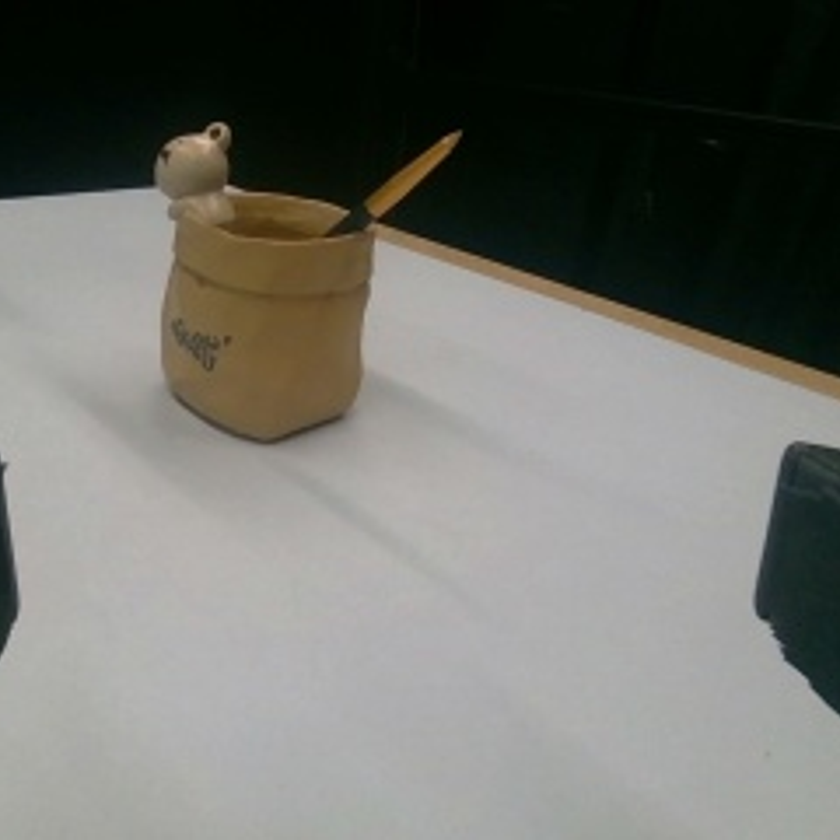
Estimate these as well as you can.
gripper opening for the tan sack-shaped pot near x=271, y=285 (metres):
0.08
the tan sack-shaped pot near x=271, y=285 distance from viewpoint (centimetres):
26
